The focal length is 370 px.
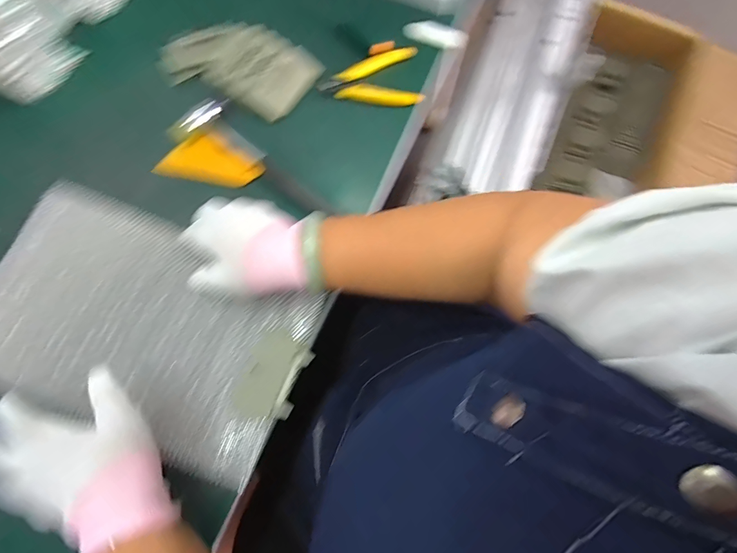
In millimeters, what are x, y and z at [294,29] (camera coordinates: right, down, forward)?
(-97, -324, 487)

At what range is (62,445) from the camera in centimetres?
27.7

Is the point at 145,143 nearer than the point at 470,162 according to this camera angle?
Yes

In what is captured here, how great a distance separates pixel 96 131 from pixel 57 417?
38.4 cm

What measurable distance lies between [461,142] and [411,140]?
19.1 cm

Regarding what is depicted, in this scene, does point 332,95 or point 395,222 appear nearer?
point 395,222

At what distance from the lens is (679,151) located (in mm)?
707

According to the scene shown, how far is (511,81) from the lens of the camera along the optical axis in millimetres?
648

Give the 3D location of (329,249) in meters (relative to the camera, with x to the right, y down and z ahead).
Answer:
(-0.033, -0.023, 0.317)

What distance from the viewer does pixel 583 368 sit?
181 millimetres

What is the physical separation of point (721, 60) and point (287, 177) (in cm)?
92.9

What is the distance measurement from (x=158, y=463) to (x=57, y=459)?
2.67 inches

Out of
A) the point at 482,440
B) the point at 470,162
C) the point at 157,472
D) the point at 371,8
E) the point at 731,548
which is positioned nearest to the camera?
the point at 731,548

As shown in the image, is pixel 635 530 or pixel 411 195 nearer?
pixel 635 530

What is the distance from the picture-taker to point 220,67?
441 mm

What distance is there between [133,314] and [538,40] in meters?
0.770

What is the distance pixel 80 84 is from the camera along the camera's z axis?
0.487m

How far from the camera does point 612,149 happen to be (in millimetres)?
771

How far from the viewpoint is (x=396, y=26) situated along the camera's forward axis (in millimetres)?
497

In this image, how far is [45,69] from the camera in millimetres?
449

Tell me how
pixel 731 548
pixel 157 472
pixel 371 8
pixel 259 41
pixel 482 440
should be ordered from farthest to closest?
pixel 371 8 → pixel 259 41 → pixel 157 472 → pixel 482 440 → pixel 731 548

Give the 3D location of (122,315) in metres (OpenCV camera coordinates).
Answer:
(-0.256, 0.041, 0.386)

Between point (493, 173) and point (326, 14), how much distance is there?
335mm
